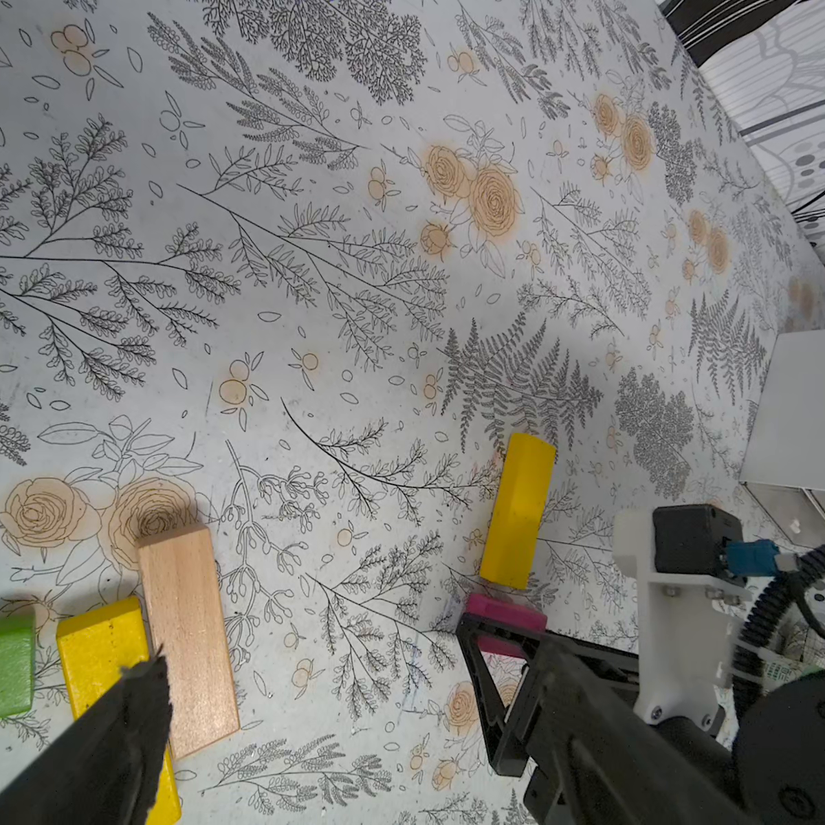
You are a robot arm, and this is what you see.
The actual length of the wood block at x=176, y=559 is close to 9cm.
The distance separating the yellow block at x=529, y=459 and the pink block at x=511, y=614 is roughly 9cm.
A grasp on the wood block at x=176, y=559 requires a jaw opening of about 3cm.
